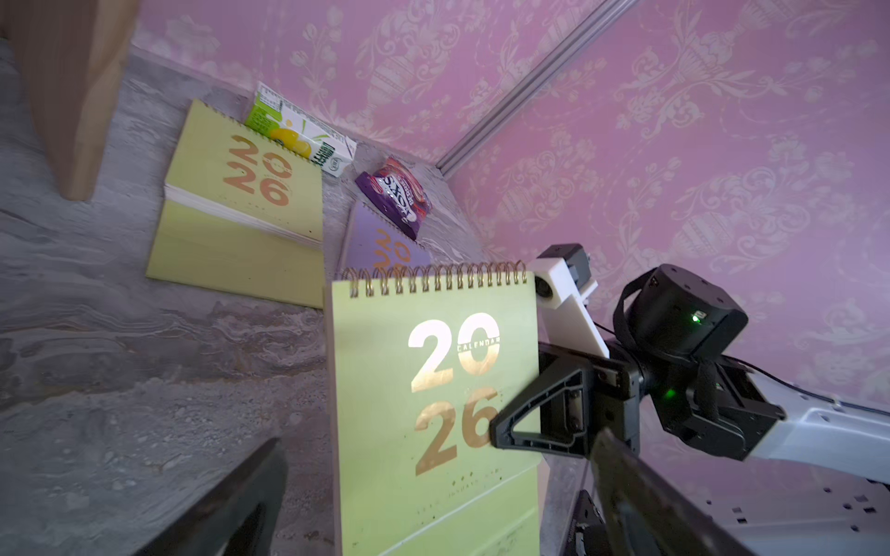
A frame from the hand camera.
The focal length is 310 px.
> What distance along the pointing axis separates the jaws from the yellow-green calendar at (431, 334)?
8.2 cm
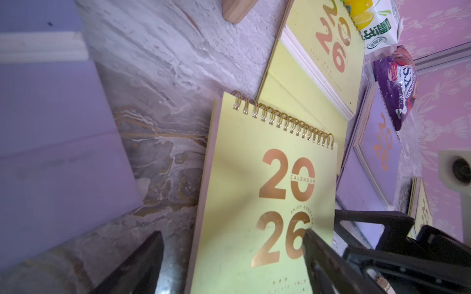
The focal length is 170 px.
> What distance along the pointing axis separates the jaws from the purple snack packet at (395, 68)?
25.6 cm
